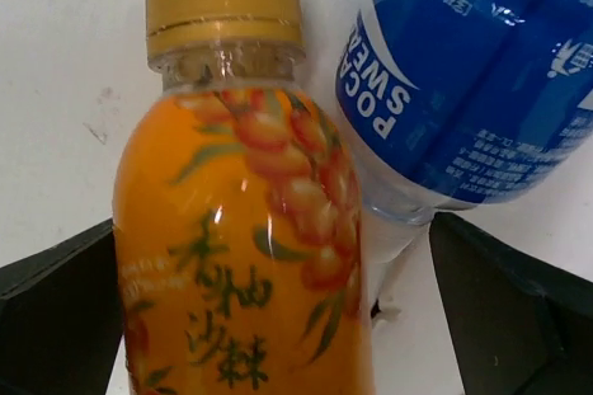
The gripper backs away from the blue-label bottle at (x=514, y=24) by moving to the left.
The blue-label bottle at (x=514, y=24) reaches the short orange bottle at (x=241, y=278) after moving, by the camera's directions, 5 cm to the left, 5 cm down and 1 cm forward.
